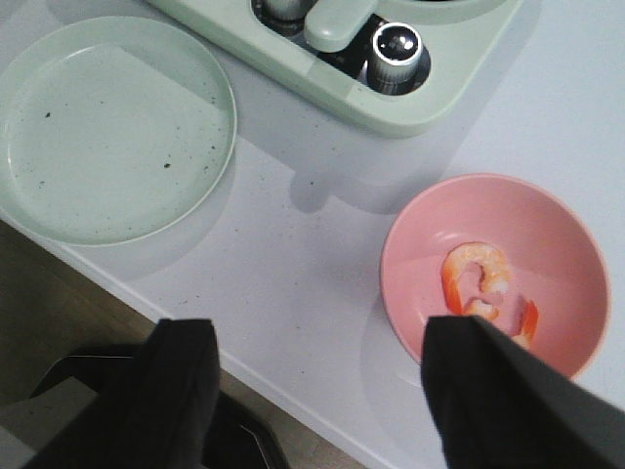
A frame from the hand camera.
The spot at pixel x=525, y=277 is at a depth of 32.8 cm.
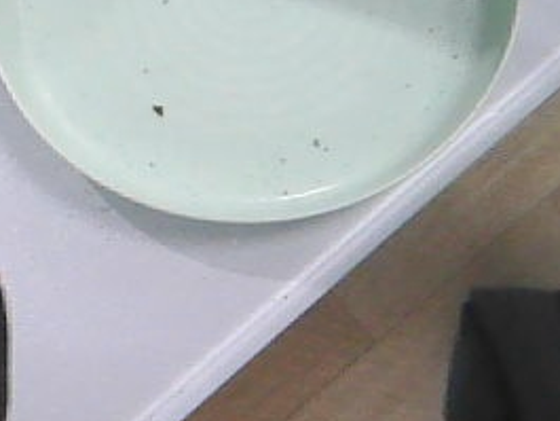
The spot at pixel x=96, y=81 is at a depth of 35.5 cm.
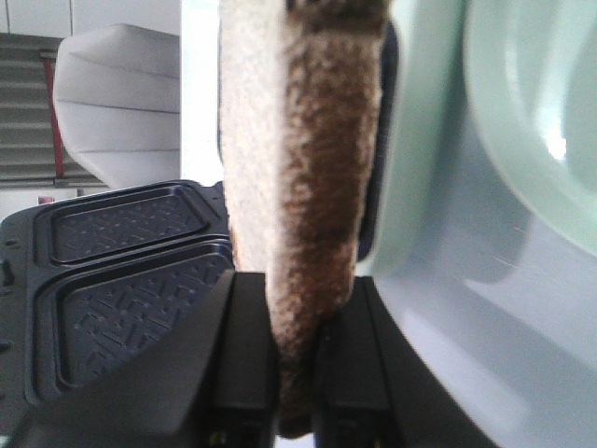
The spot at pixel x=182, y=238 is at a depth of 34.2 cm.
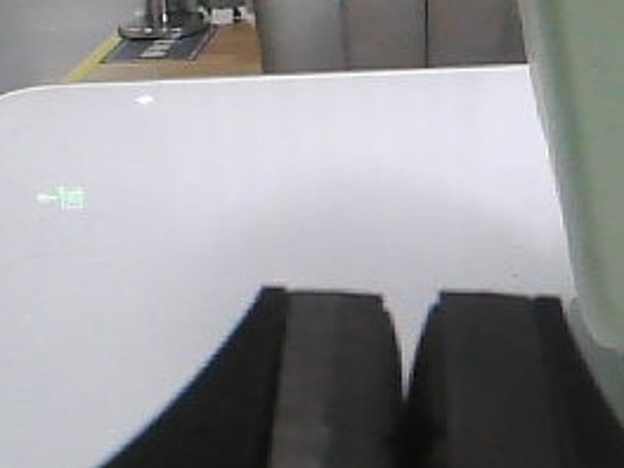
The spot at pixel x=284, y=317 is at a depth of 11.0 cm.
